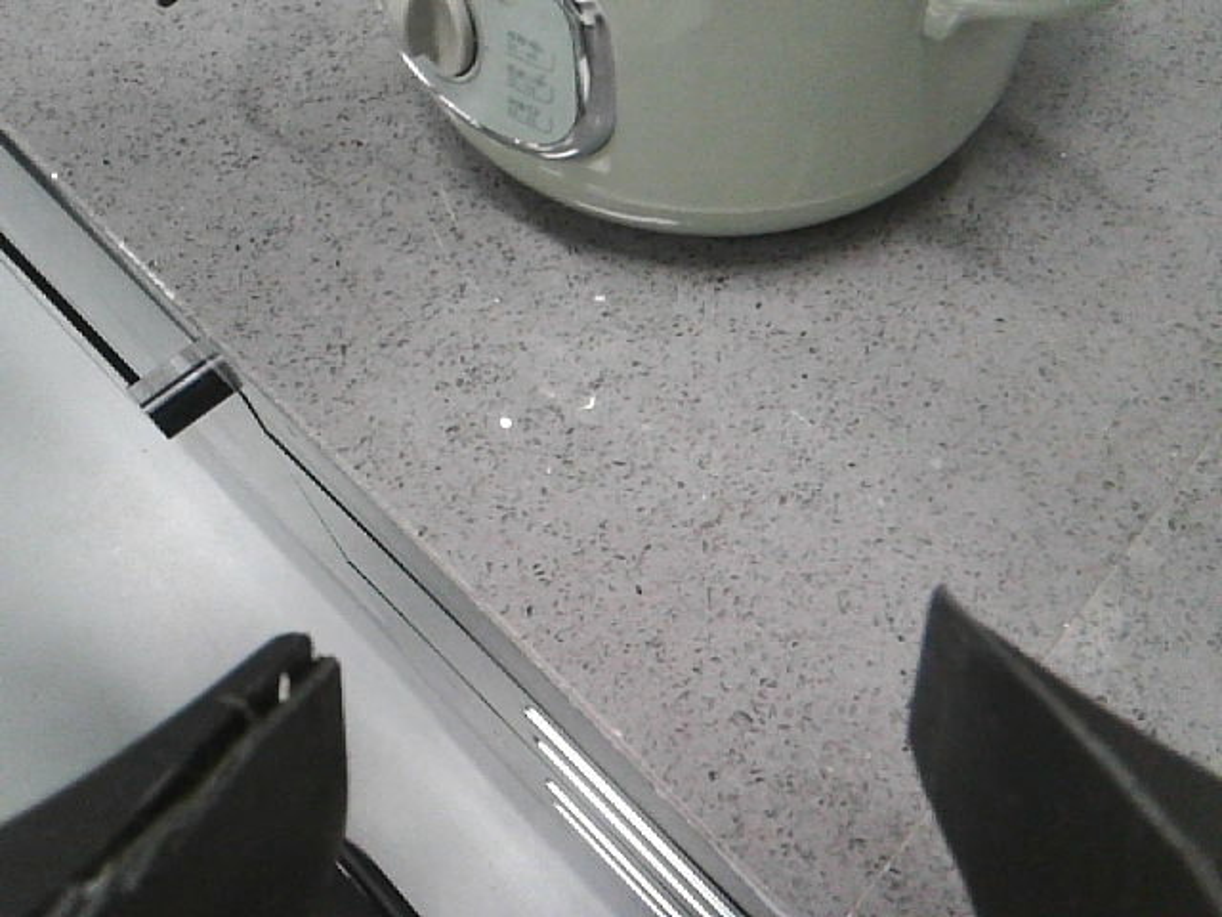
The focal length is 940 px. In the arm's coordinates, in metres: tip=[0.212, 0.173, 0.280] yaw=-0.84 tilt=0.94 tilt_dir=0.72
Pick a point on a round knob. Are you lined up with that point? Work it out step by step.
Round knob: at (451, 48)
Spot straight below the gripper: (623, 890)
Error right in the image ≈ -0.050 m
Error up in the image ≈ 0.227 m
Image right, in the arm's axes = (cos(yaw), sin(yaw)) = (cos(-0.84), sin(-0.84)) = (0.667, -0.745)
Image up, in the arm's axes = (-sin(yaw), cos(yaw)) = (0.745, 0.667)
Move = error right * image right + error up * image up = -0.050 * (0.667, -0.745) + 0.227 * (0.745, 0.667) = (0.136, 0.189) m
Target = tip + move = (0.212, 0.173) + (0.136, 0.189) = (0.348, 0.362) m
Length of the move = sqrt(0.136^2 + 0.189^2) = 0.233 m
Lined up (within 0.02 m)? 0.233 >= 0.02, so no
